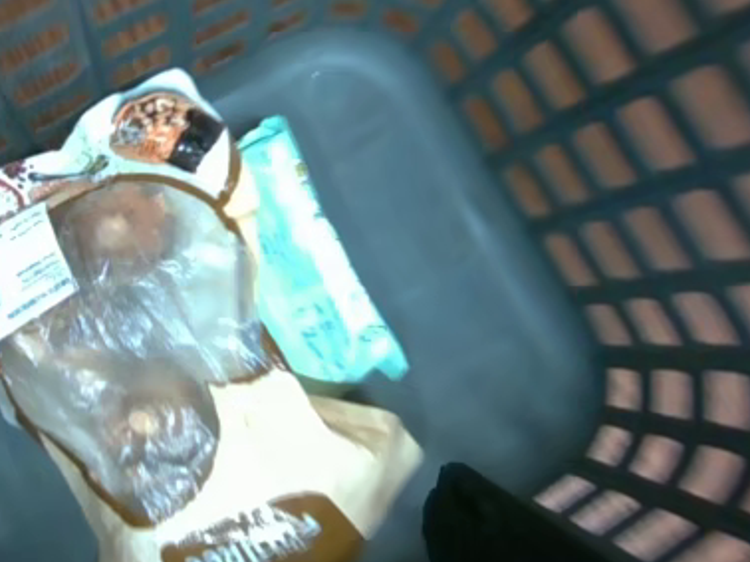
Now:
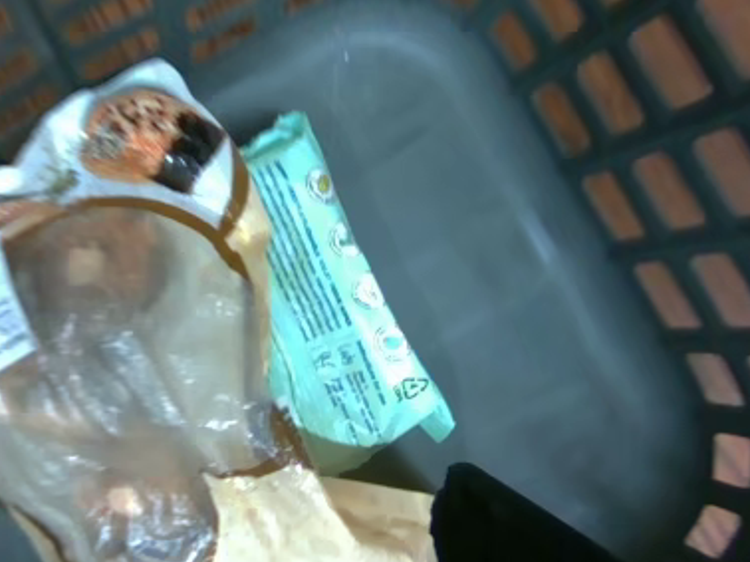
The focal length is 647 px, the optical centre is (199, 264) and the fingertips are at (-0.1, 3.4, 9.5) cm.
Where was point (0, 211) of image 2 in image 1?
[43, 188]
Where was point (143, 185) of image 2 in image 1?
[159, 165]
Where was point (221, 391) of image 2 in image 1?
[222, 316]
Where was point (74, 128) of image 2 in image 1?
[105, 122]
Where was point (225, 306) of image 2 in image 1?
[224, 256]
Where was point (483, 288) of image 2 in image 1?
[428, 260]
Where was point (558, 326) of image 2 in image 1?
[489, 290]
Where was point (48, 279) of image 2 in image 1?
[85, 237]
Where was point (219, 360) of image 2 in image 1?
[219, 295]
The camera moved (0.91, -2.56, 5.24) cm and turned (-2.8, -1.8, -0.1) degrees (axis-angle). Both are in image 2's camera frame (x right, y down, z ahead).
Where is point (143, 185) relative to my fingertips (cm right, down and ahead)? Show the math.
Same point in image 1: (159, 165)
Lens distortion: small
With the camera's turn undone = (159, 165) rotated by (2.8, 1.8, 0.1) degrees = (179, 132)
Disparity in y = 132 - 185 = -53 px
Pixels from centre = 132 - 264 = -132 px
Depth = (focal length * move down - pixels from centre * move ahead) / disparity = (647 * (-2.56) - (-132) * 5.24) / (-53) = (-1656.32 - (-691.68)) / (-53) = -964.64 / (-53) = 18.2 cm
Right of the camera = (x - centre x) * depth / focal length = (143 - 199) * 18.2 / 647 = -1.6 cm
Down from the camera = (y - centre y) * depth / focal length = (185 - 264) * 18.2 / 647 = -2.2 cm
From the fingertips = (right, down, depth) - fingertips = (-1.6, -2.2, 18.2) - (-0.1, 3.4, 9.5) = (-1.5, -5.6, 8.7) cm
Is that point where the fingertips would close? no
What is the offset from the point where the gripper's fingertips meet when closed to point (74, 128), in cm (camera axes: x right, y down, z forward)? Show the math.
Same point in image 1: (105, 122)
Lens distortion: small
With the camera's turn undone = (105, 122) rotated by (2.8, 1.8, 0.1) degrees = (125, 89)
Disparity in x = 125 - 74 = 51 px
Pixels from centre = 125 - 199 = -74 px
Depth = (focal length * move right - pixels from centre * move ahead) / disparity = (647 * 0.91 - (-74) * 5.24) / 51 = (588.77 - (-387.76)) / 51 = 976.53 / 51 = 19.1 cm
Right of the camera = (x - centre x) * depth / focal length = (74 - 199) * 19.1 / 647 = -3.7 cm
Down from the camera = (y - centre y) * depth / focal length = (128 - 264) * 19.1 / 647 = -4.0 cm
From the fingertips = (right, down, depth) - fingertips = (-3.7, -4.0, 19.1) - (-0.1, 3.4, 9.5) = (-3.6, -7.4, 9.6) cm
Is that point where the fingertips would close? no
